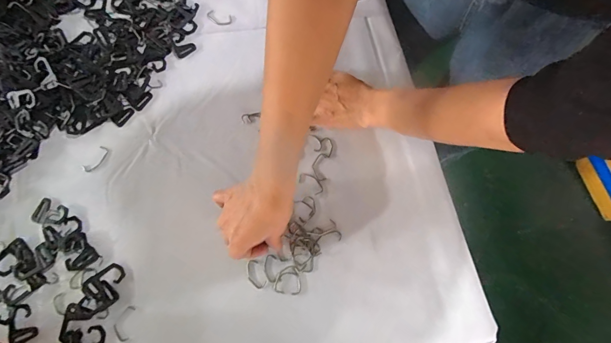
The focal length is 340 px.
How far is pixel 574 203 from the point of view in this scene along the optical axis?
1111 millimetres

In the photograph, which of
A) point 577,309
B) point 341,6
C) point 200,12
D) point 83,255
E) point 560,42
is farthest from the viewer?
point 577,309

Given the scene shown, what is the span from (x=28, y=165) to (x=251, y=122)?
290mm

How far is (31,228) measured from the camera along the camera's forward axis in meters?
0.411

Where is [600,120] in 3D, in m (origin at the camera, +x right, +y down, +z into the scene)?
(0.193, -0.034, 0.220)

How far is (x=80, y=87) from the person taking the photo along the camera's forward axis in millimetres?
450

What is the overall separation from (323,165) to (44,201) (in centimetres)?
35.3

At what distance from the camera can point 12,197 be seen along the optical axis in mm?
423

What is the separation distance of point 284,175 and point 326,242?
0.136m

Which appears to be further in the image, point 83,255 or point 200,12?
point 200,12

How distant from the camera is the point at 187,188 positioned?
0.440 m

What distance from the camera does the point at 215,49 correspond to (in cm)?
49.7

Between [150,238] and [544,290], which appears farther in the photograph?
[544,290]

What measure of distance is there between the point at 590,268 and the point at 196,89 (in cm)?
128.6

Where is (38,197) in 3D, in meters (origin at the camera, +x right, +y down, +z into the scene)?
(-0.333, 0.033, 0.420)

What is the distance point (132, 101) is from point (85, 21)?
6.21 inches

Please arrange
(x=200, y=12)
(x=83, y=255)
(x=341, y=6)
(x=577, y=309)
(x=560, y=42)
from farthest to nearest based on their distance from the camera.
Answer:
(x=577, y=309) → (x=200, y=12) → (x=83, y=255) → (x=560, y=42) → (x=341, y=6)

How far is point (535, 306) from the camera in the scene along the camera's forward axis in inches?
42.83

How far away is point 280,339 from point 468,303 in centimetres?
22.5

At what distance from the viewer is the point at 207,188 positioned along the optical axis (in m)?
0.444

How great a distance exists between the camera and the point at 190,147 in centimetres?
45.1

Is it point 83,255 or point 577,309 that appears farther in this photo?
point 577,309

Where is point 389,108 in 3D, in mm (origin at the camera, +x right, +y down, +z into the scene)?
(98, -73, 392)
